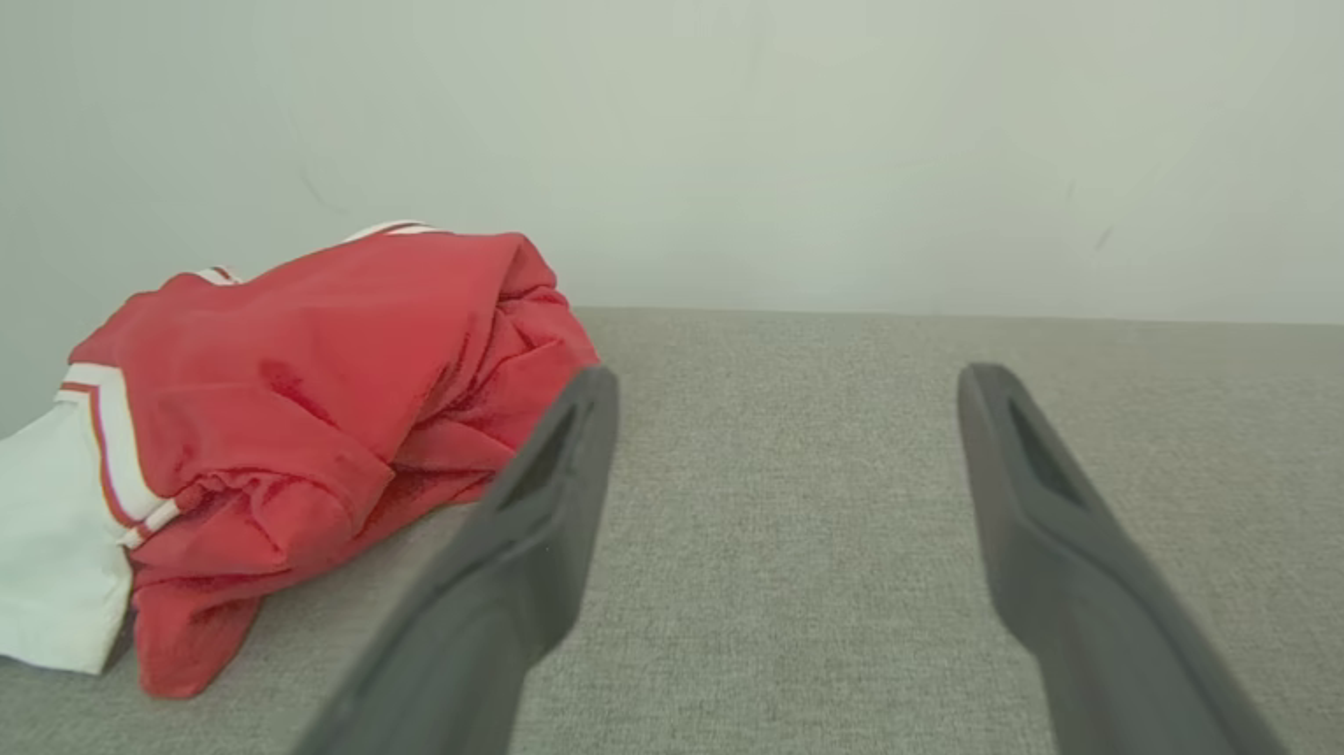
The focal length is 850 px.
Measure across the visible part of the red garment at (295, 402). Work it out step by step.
Real size ≈ 19.0 cm
Endpoints: (123, 524), (526, 240)
Apparent size = √((526 - 123)² + (524 - 240)²) = 493 px
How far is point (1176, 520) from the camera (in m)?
0.314
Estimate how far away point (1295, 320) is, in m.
0.670
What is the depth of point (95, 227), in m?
0.603
